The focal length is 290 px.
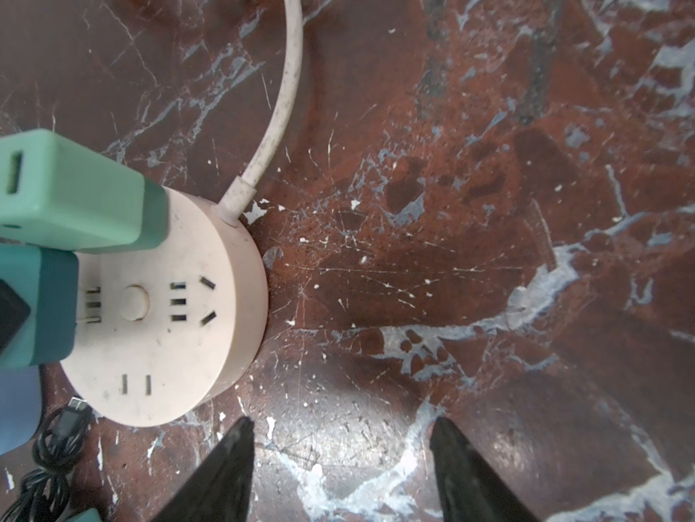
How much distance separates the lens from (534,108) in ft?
0.411

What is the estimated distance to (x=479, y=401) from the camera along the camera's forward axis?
0.126m

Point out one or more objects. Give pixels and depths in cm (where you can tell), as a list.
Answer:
- green plug [55,194]: 8.1 cm
- teal plug [46,307]: 10.5 cm
- black cable [55,443]

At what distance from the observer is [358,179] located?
0.139m

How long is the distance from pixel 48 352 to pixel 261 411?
0.088 meters

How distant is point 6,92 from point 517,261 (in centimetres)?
31.8

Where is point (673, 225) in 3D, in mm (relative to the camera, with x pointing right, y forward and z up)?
(123, 115, 12)

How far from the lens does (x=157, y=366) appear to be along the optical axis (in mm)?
123

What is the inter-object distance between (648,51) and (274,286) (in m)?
0.179

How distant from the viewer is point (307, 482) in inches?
5.48

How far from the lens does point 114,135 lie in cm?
16.8

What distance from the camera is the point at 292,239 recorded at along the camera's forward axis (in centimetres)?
14.4

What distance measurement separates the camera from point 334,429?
0.451ft

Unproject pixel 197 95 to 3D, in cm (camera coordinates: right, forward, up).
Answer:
(-8.2, 15.8, 8.4)

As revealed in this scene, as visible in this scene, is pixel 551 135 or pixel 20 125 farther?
pixel 20 125

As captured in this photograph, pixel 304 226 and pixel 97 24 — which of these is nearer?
pixel 304 226

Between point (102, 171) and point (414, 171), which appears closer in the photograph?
point (102, 171)

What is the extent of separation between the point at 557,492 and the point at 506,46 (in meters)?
0.173
